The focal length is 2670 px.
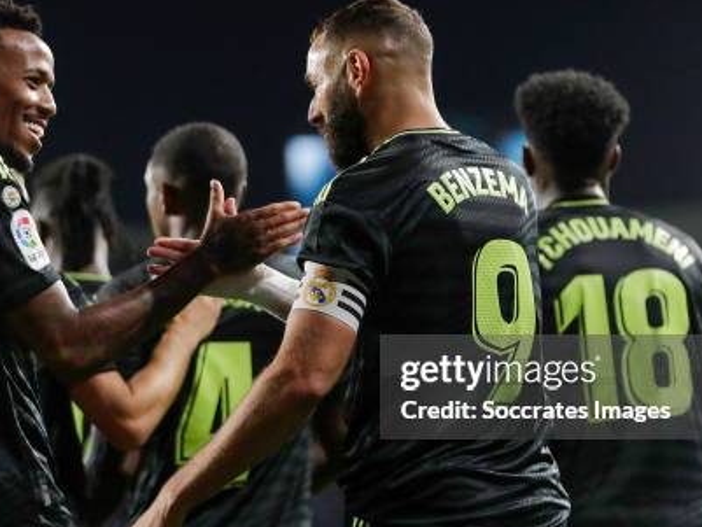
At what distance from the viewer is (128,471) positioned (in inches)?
344

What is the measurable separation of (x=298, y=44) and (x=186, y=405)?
3568cm

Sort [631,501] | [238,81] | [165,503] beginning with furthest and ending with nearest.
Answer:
[238,81] → [631,501] → [165,503]

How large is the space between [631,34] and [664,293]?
39.0 metres

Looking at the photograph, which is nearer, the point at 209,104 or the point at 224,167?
the point at 224,167

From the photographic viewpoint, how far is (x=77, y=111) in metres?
44.4

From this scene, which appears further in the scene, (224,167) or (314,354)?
(224,167)

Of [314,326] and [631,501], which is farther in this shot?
[631,501]

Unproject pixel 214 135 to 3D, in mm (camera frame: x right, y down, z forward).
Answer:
(-448, -419, 8742)

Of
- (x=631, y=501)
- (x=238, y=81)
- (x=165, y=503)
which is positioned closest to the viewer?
(x=165, y=503)

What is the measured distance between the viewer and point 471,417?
237 inches

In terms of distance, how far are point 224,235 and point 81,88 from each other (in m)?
37.3

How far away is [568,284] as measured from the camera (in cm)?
830

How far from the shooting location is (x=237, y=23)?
140 feet

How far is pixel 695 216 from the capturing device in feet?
131

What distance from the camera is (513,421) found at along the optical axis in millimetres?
6065

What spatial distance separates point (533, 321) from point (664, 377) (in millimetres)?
2116

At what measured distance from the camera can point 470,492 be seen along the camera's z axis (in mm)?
5828

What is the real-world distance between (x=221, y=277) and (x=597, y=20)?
37.3m

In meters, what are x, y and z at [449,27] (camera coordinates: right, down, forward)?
(1.63, -3.93, 44.47)

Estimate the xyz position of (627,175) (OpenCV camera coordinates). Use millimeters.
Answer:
(5280, -1671, 51121)

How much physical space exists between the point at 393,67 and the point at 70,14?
29.8 m

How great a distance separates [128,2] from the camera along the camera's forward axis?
3831 centimetres
